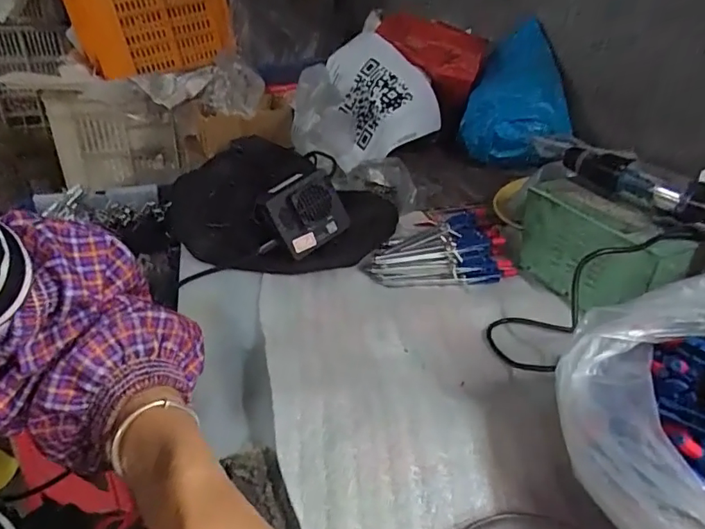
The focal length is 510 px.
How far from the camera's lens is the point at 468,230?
2.033ft

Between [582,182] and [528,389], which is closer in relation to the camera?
[528,389]

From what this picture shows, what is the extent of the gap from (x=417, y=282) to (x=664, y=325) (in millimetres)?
255

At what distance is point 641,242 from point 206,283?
41.7cm

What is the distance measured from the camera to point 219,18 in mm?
1244

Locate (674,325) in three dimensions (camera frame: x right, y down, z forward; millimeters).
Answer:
(209, 39, 340)

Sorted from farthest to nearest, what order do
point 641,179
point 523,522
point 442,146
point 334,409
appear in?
point 442,146 → point 641,179 → point 334,409 → point 523,522

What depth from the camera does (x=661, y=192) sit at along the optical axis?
486 millimetres

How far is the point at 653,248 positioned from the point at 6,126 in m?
1.75

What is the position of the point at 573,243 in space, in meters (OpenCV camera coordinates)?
(0.222, -0.021, 0.524)

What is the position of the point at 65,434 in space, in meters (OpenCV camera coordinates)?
(-0.182, 0.108, 0.321)

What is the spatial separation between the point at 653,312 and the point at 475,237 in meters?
0.27

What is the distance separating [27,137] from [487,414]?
5.482ft

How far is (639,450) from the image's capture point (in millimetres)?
271

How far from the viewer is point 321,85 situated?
817 mm

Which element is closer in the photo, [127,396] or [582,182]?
[127,396]

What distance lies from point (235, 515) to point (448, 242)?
0.42 metres

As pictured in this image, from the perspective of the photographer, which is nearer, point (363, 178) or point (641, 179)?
point (641, 179)

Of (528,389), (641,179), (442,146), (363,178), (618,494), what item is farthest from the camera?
(442,146)

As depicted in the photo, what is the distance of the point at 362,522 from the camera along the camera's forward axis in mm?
316

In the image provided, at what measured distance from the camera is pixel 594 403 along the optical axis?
30.9 cm

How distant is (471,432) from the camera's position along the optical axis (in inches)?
14.66

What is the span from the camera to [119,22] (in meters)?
1.11
